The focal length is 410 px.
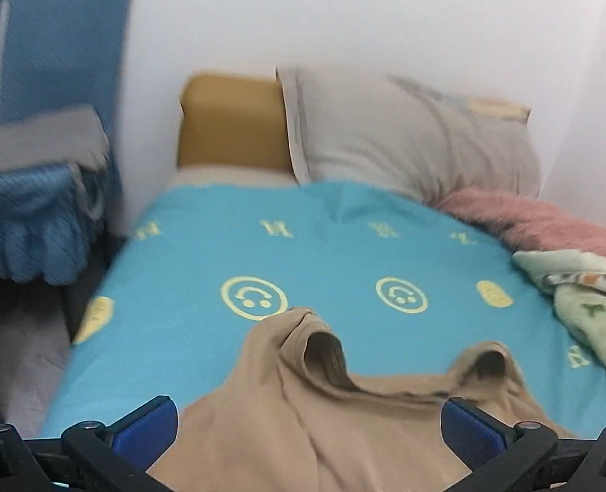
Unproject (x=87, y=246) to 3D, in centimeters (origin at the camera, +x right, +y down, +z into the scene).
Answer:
(-42.8, -1.1, 73.6)

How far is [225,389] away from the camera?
0.27m

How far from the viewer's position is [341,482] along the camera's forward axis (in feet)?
0.74

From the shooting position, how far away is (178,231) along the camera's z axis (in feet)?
1.63

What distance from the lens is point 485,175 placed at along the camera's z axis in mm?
843

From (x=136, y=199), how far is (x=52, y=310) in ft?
1.23

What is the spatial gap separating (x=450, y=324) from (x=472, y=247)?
0.851 feet

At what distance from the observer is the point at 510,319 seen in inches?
18.86

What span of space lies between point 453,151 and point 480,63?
1.153 feet

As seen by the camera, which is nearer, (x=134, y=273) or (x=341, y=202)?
(x=134, y=273)

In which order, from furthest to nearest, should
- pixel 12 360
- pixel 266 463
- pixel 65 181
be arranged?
1. pixel 12 360
2. pixel 65 181
3. pixel 266 463

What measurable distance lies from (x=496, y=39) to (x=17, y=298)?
1422mm

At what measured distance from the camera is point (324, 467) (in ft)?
0.77

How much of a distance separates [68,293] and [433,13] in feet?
3.52

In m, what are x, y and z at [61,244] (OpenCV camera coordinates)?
(-0.439, -0.016, 0.656)

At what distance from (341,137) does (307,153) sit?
7.5 cm

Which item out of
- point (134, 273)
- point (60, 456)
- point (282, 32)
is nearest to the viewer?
point (60, 456)

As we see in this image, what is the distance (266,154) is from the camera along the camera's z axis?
0.84 metres

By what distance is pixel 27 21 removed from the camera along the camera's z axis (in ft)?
2.40

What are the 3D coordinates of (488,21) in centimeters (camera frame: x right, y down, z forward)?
(48.1, -61.8, 89.5)

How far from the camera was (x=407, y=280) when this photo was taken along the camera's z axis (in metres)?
0.50

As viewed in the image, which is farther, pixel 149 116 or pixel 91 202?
pixel 149 116

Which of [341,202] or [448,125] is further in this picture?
[448,125]
